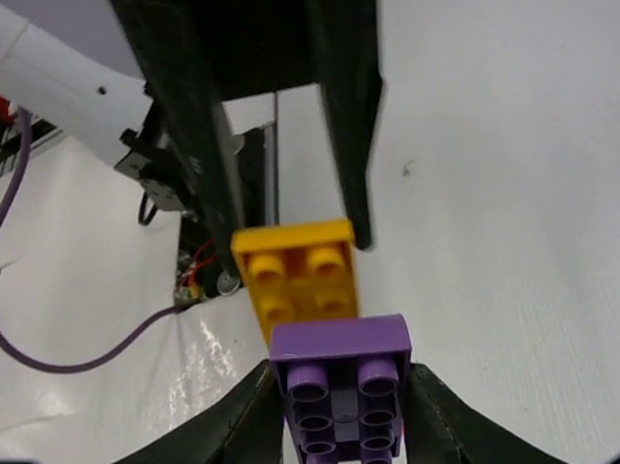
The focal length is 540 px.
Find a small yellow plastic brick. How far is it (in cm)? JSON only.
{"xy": [297, 268], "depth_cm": 14.7}
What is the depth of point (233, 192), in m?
0.15
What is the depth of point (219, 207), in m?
0.15
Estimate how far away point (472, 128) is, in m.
0.46
